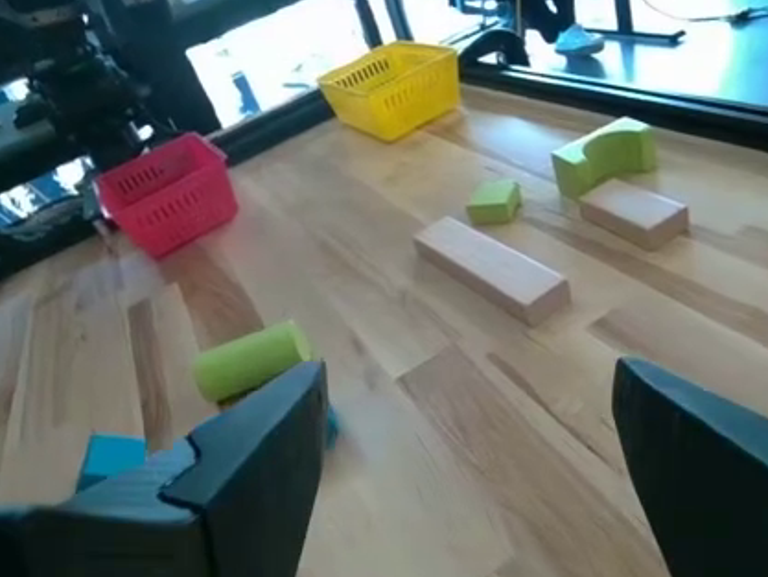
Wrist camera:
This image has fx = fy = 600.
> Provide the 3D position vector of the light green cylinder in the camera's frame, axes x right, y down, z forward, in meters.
(-0.094, 0.044, 0.333)
